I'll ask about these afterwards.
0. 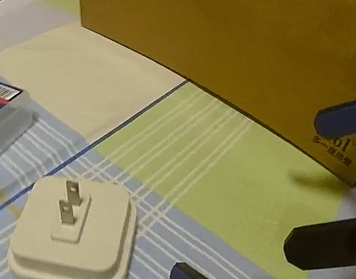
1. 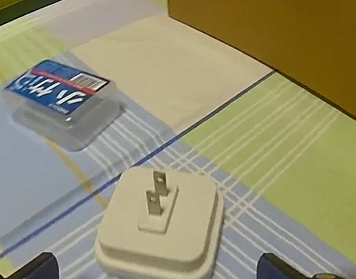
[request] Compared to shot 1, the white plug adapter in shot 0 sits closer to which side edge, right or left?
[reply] Left.
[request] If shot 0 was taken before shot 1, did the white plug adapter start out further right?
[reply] No.
